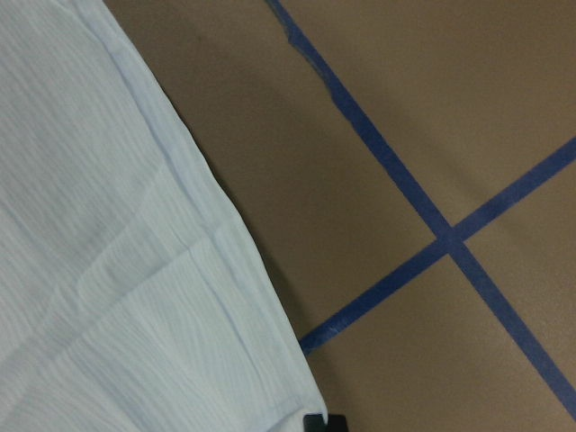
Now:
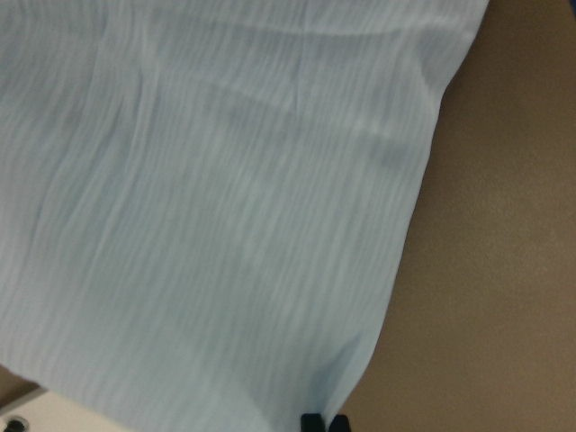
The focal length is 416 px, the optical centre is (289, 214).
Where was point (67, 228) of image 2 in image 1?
out of view
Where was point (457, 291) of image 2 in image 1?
out of view
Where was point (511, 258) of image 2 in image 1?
out of view
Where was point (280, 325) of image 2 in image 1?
out of view
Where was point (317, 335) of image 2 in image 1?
out of view
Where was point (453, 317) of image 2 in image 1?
out of view
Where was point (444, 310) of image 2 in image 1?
out of view
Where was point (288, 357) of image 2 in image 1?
out of view
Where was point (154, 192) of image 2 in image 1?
out of view
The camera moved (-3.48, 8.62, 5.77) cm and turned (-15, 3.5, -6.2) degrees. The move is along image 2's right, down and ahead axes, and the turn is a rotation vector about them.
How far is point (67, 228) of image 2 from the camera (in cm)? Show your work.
Match in image 1: out of view, so can't triangulate
Depth by eye ≈ 19.5 cm
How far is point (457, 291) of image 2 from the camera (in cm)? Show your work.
Match in image 1: out of view, so can't triangulate
Depth by eye ≈ 21.2 cm
